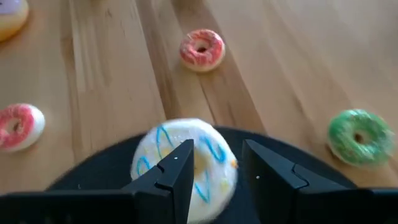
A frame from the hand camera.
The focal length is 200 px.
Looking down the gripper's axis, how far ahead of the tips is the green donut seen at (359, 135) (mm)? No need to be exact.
Around 49 millimeters forward.

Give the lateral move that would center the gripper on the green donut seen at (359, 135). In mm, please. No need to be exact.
Close to 116 millimeters right.

